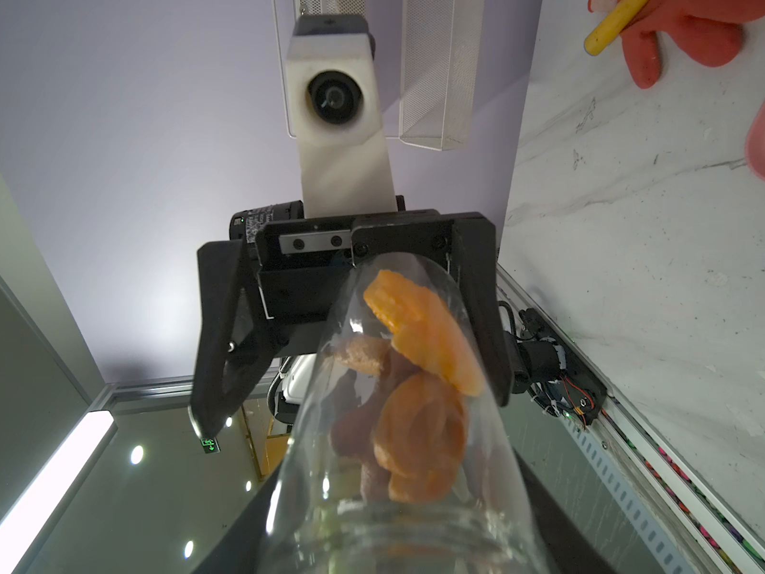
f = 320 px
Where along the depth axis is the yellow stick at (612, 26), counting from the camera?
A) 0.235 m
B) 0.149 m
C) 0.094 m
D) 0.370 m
D)
